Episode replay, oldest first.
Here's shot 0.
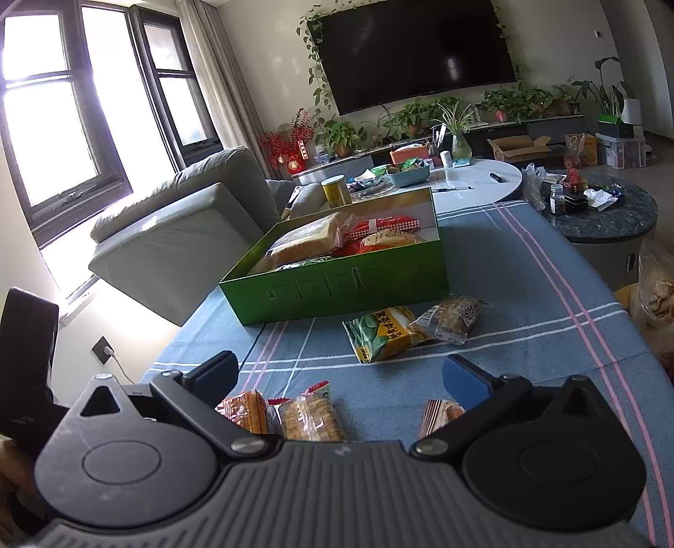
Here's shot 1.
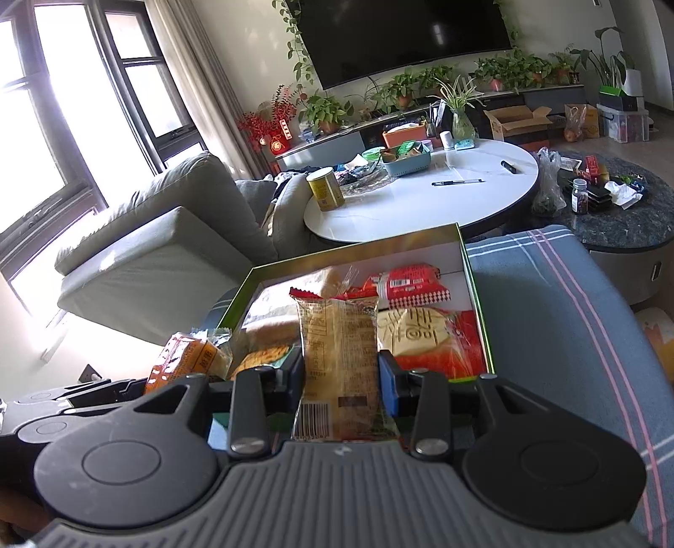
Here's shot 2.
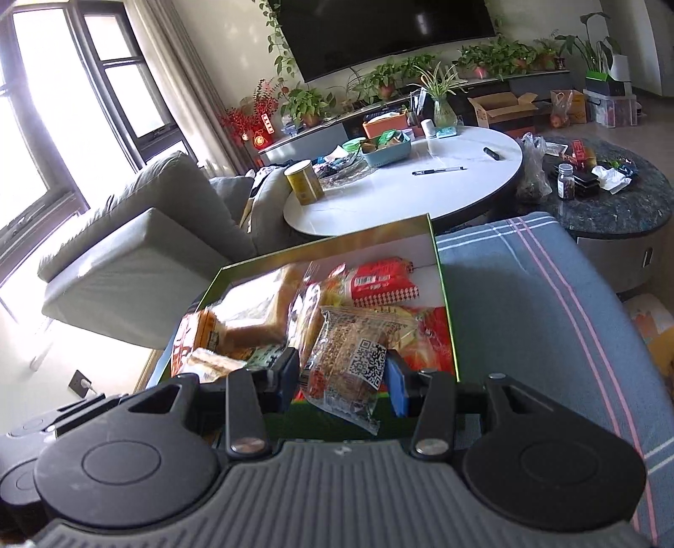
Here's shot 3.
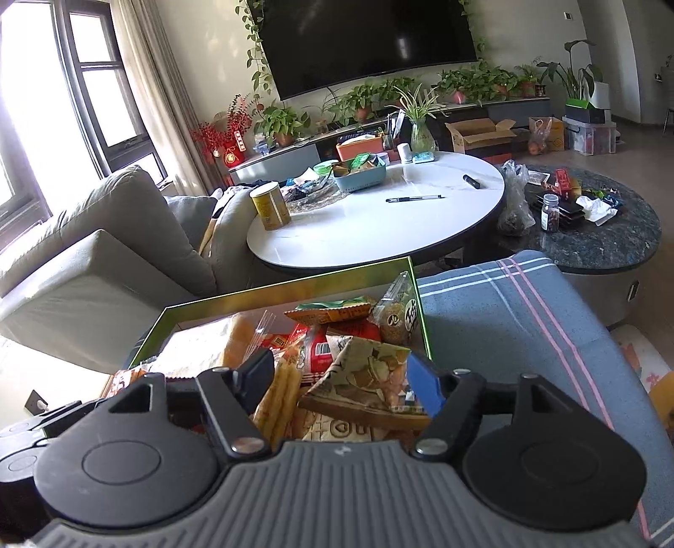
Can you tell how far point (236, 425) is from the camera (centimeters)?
around 6 cm
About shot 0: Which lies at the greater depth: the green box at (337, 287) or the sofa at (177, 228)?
the sofa
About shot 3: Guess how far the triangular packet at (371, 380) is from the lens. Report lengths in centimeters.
around 17 cm
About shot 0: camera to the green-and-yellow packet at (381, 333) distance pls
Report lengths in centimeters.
around 28 cm
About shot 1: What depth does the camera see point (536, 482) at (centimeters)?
around 4 cm
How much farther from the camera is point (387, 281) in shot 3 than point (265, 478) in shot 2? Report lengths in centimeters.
23 cm
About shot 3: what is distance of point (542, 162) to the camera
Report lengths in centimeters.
around 172 cm
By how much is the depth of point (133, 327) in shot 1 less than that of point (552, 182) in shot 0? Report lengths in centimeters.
15 cm
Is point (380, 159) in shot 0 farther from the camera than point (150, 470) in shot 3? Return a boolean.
true
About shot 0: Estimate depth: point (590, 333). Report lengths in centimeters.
around 20 cm
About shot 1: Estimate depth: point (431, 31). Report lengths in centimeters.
around 170 cm
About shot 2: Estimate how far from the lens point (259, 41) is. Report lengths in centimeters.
around 180 cm
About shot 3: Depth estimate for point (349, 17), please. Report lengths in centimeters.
around 165 cm
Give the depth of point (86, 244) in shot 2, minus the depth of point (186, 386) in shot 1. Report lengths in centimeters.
43 cm
